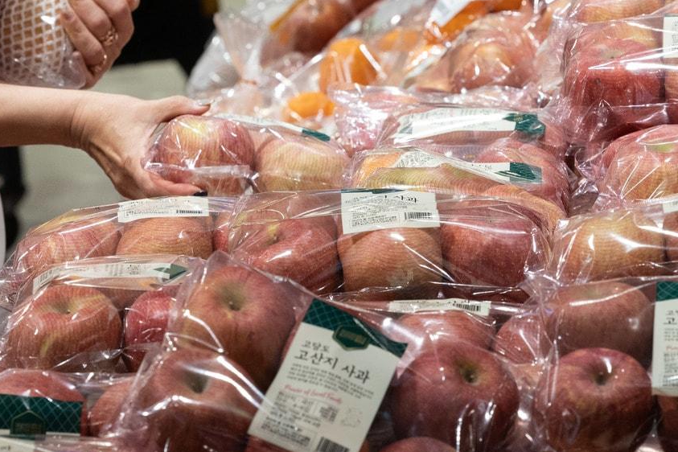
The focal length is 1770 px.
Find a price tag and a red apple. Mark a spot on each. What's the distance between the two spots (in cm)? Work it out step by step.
Price tag: at (328, 388), depth ≈ 118.6 cm
Red apple: at (456, 396), depth ≈ 120.2 cm
Gap across the image ≈ 8.6 cm
Depth gap = 120.2 - 118.6 = 1.6 cm
Distance = √(gap across the image² + depth gap²) = √(8.6² + 1.6²) = 8.7 cm
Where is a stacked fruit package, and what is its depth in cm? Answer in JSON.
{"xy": [338, 396], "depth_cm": 118.3}
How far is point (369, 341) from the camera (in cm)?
121.0
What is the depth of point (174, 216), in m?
1.48
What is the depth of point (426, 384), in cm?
120.6
